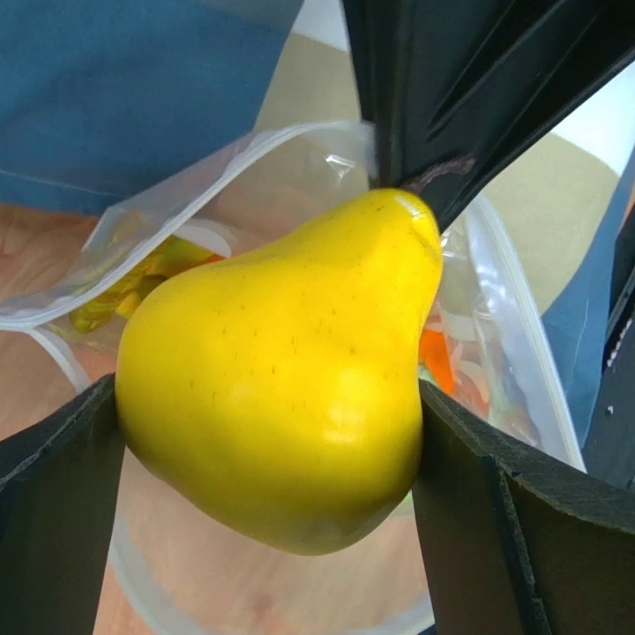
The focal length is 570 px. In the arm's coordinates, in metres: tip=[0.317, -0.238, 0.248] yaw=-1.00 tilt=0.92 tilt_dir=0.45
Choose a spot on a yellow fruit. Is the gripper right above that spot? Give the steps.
Yellow fruit: at (277, 377)
Spot straight below the gripper: (269, 396)
Error right in the picture ≈ -0.005 m
Error up in the picture ≈ 0.008 m
Picture right, in the arm's axes = (cos(yaw), sin(yaw)) = (cos(-1.00), sin(-1.00)) = (0.540, -0.841)
Picture up, in the arm's axes = (-sin(yaw), cos(yaw)) = (0.841, 0.540)
Move = error right × picture right + error up × picture up = -0.005 × (0.540, -0.841) + 0.008 × (0.841, 0.540) = (0.004, 0.009) m
Target = tip + move = (0.317, -0.238) + (0.004, 0.009) = (0.321, -0.229) m
Distance to move = √(0.004² + 0.009²) = 0.010 m
Lined up (within 0.02 m)? 0.010 < 0.02, so yes
